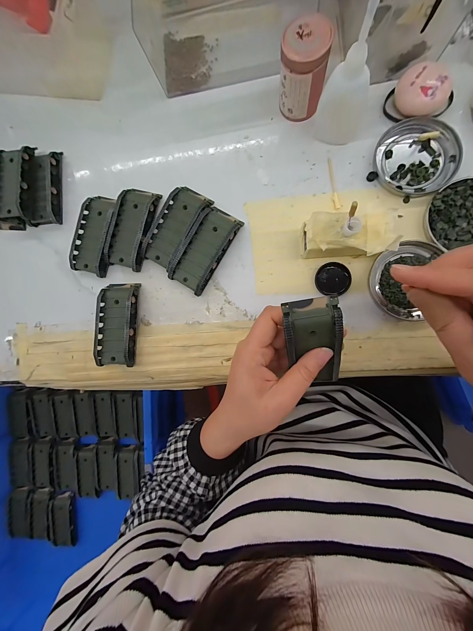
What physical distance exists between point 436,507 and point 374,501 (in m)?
0.04

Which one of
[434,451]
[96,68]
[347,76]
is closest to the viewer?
[347,76]

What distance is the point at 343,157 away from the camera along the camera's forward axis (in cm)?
26.4

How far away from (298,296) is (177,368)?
159 mm

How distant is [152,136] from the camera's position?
11.93 inches

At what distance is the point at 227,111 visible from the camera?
0.29m

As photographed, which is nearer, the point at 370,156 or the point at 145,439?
the point at 370,156

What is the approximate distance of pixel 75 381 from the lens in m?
0.30

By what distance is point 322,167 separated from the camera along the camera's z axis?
0.27 meters

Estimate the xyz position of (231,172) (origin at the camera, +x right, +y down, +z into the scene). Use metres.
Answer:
(-0.006, -0.170, 0.283)

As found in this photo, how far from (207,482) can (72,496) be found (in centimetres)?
43.1

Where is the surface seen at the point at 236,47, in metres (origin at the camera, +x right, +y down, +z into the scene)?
(0.000, -0.318, 0.283)

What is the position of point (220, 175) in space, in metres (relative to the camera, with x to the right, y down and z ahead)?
(-0.019, -0.167, 0.286)

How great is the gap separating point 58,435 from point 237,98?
2.147 feet

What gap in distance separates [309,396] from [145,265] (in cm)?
29.6

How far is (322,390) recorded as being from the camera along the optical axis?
1.227ft

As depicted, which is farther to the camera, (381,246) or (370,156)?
(370,156)

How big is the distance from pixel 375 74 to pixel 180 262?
0.949 ft

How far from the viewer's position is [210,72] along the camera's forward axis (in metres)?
0.29

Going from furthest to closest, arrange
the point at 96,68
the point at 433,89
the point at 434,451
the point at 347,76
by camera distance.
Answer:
the point at 434,451, the point at 96,68, the point at 433,89, the point at 347,76

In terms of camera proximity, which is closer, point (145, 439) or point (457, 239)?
point (457, 239)

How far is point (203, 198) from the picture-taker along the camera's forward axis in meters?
0.28

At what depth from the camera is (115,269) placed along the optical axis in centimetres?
29.8
